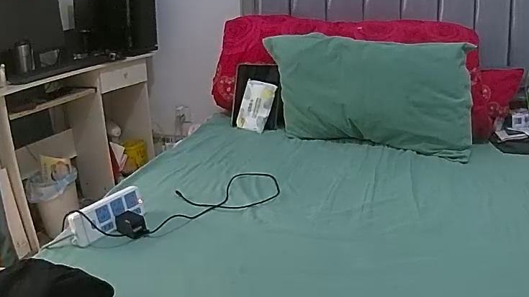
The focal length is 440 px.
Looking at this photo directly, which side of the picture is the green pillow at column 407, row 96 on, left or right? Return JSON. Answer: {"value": "right"}
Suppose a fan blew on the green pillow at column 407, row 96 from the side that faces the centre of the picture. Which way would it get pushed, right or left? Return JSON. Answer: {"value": "right"}
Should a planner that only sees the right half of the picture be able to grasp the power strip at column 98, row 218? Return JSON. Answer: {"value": "no"}
